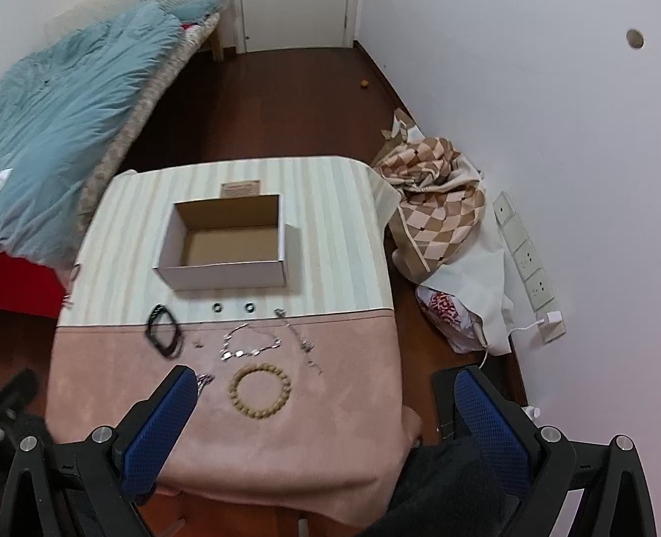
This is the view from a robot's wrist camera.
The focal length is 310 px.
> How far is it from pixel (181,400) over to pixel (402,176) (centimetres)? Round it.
~91 centimetres
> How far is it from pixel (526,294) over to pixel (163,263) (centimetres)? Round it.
~85 centimetres
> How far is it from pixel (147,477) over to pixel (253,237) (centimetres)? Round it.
~44 centimetres
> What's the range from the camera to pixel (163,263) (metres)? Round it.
~0.39 metres
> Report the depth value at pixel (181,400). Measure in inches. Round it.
~4 inches
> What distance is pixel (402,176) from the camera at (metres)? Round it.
~0.89 metres
